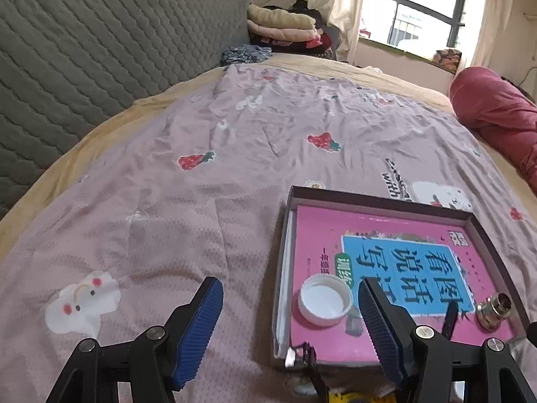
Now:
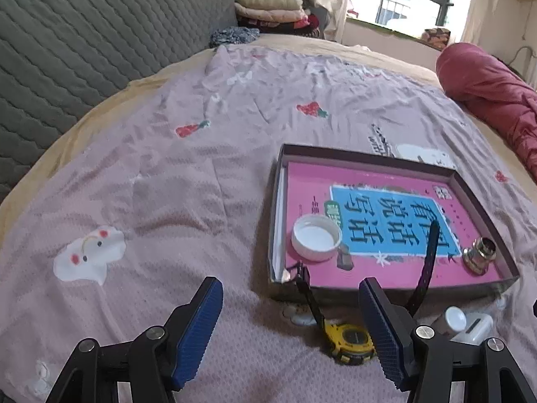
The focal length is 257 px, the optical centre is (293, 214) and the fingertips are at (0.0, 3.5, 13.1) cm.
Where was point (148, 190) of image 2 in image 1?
[145, 235]
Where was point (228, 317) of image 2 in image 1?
[227, 387]
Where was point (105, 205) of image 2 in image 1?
[100, 246]
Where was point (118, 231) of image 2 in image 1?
[112, 278]
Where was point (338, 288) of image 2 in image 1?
[345, 364]
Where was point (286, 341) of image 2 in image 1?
out of view
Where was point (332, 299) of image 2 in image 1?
[338, 371]
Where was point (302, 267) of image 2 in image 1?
[308, 349]
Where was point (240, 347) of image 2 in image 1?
out of view
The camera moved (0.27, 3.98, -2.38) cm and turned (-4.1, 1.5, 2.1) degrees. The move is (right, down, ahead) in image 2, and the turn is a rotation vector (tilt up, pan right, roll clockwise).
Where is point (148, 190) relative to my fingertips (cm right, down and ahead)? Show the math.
Match in image 1: (145, 235)
Lens distortion: too large to triangulate
Depth ~ 27.8 cm
Right of the camera ~ -17.7 cm
Down from the camera ~ -2.9 cm
From the fingertips = (right, down, depth) - fingertips = (-17.7, -2.9, 27.8) - (0.0, 3.5, 13.1) = (-17.7, -6.4, 14.7) cm
Would closing now pinch that exact spot? no
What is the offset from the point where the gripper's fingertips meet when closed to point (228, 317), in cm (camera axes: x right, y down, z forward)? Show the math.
Match in image 1: (227, 387)
Lens distortion: too large to triangulate
Depth ~ 19.4 cm
Right of the camera ~ -5.3 cm
Down from the camera ~ 8.5 cm
From the fingertips = (right, down, depth) - fingertips = (-5.3, 8.5, 19.4) - (0.0, 3.5, 13.1) = (-5.3, 5.0, 6.3) cm
Would closing now pinch that exact spot? no
